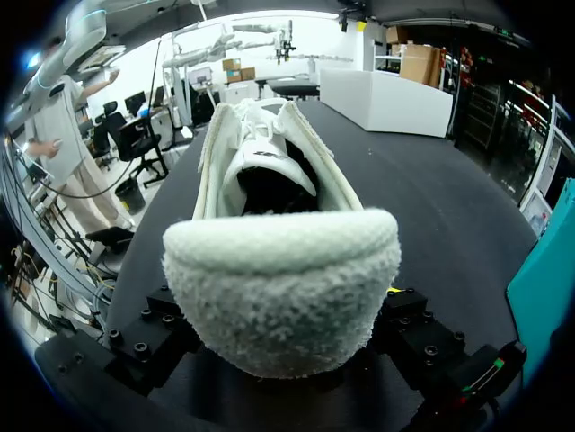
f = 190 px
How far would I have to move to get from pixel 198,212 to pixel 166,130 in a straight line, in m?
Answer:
2.551
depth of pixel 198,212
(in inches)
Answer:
3.2
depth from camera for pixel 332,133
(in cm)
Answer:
36.6
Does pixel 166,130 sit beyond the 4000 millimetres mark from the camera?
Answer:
No
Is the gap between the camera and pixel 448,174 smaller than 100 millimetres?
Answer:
No
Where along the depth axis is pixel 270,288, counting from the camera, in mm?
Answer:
38
